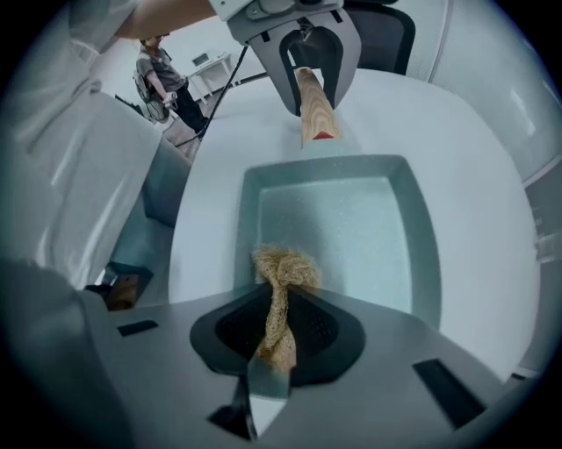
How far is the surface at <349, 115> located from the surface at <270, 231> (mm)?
222 mm
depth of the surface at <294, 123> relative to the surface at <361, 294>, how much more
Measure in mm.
85 mm
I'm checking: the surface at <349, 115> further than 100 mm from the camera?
yes
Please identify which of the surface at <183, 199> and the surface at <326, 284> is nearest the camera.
the surface at <326, 284>
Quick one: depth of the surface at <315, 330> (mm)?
64 mm
